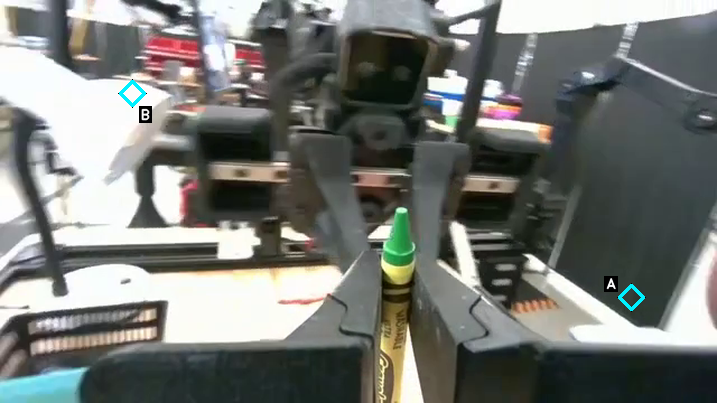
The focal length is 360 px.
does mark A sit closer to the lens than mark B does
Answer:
no
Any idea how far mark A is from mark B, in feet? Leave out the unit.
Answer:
8
